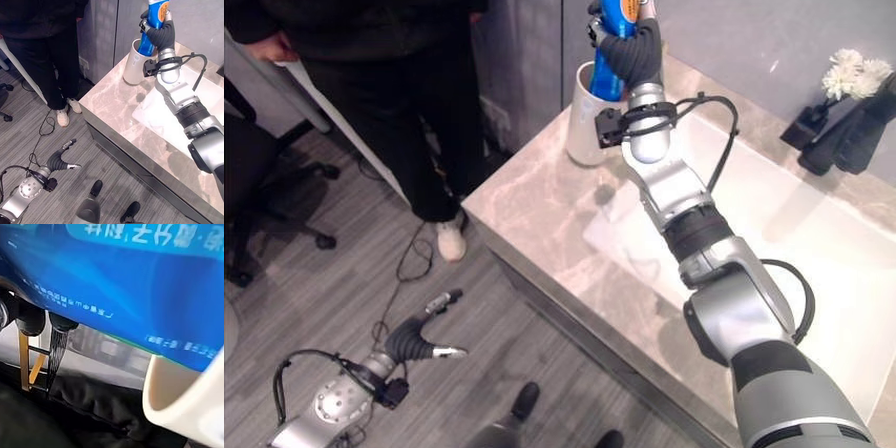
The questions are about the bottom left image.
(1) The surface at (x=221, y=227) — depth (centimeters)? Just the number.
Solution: 8.2
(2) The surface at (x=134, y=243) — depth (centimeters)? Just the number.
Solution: 8.6
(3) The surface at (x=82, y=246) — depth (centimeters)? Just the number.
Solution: 8.6
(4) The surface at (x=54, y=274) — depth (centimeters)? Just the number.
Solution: 8.3
